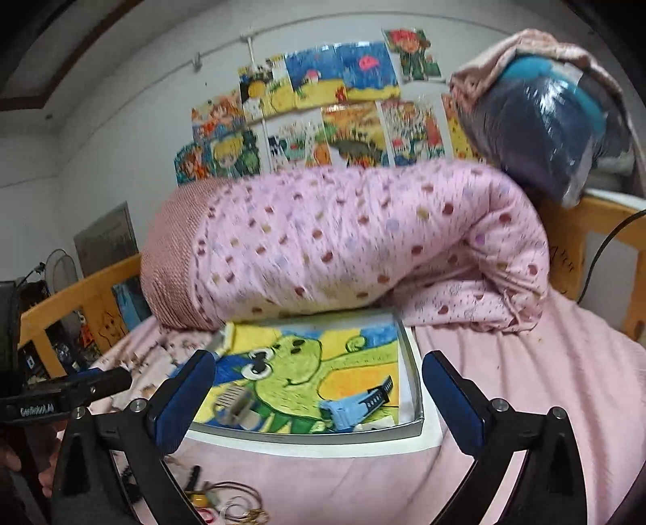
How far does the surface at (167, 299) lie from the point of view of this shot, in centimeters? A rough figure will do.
51
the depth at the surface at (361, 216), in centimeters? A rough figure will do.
37
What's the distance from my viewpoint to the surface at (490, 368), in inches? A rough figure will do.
10
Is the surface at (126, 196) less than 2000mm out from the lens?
yes
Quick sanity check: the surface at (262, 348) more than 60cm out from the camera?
no
